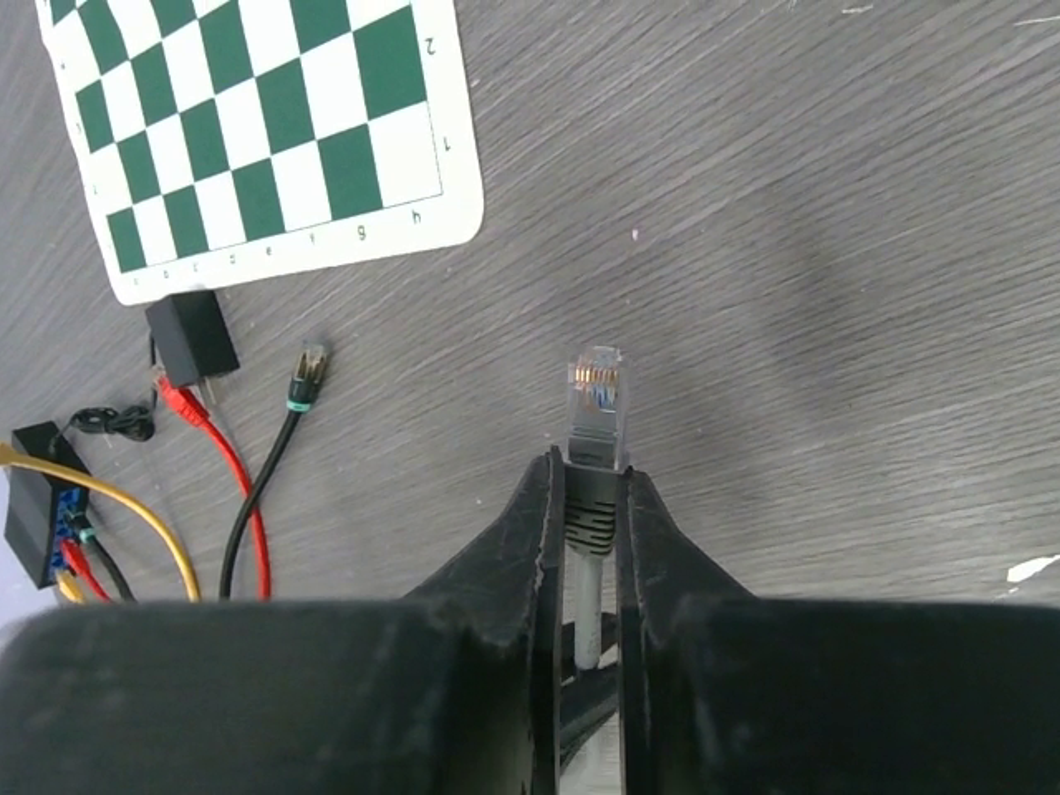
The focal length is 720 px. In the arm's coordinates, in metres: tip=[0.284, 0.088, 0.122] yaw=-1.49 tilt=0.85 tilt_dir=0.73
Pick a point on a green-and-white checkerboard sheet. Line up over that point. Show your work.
Green-and-white checkerboard sheet: pixel (267, 115)
Spot straight below the gripper: (788, 386)
Offset right in the image ≈ -0.263 m
Offset up in the image ≈ 0.104 m
Image right, in the arm's axes = (cos(yaw), sin(yaw)) = (cos(-1.49), sin(-1.49)) = (0.081, -0.997)
Image up, in the arm's axes = (-sin(yaw), cos(yaw)) = (0.997, 0.081)
Move = offset right × image right + offset up × image up = -0.263 × (0.081, -0.997) + 0.104 × (0.997, 0.081) = (0.082, 0.271) m
Target = tip + move = (0.284, 0.088) + (0.082, 0.271) = (0.366, 0.359) m
Length of the move = √(0.082² + 0.271²) = 0.283 m
Lined up before moving (within 0.02 m)? 0.283 ≥ 0.02, so no
